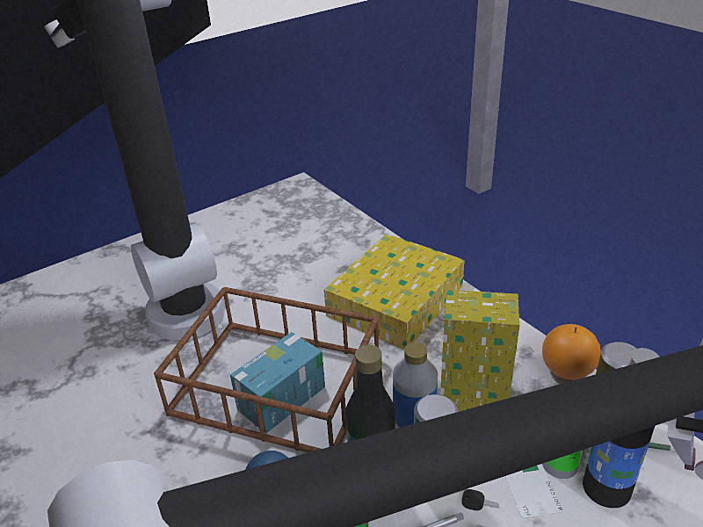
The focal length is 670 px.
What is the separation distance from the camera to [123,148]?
37.75 inches

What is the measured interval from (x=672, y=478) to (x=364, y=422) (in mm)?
424

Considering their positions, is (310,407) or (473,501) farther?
(310,407)

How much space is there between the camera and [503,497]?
0.862 meters

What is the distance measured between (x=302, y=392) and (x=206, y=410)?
148mm

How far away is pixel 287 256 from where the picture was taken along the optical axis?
1.317m

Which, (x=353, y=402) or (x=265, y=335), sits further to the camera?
(x=265, y=335)

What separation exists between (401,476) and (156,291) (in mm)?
768

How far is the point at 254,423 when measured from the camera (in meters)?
0.975

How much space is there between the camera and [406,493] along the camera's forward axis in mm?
375

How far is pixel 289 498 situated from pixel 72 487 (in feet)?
0.349

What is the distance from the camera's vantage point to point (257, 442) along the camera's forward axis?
95.0cm

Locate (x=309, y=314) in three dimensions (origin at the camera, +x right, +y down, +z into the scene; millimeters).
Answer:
(-73, 89, 1170)

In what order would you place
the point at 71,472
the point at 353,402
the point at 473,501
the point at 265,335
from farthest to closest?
1. the point at 265,335
2. the point at 71,472
3. the point at 473,501
4. the point at 353,402

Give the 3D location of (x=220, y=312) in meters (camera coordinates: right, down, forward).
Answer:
(-0.225, 0.084, 1.153)

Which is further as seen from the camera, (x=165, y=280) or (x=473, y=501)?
(x=165, y=280)

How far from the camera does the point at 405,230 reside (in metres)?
2.972

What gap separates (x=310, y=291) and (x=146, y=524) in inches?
35.99

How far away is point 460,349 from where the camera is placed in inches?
35.55

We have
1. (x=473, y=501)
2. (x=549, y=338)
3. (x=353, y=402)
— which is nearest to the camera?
(x=353, y=402)

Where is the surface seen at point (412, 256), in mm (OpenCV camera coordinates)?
(108, -12, 1194)

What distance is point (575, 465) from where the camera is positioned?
870 mm

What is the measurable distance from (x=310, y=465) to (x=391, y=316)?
0.709 m
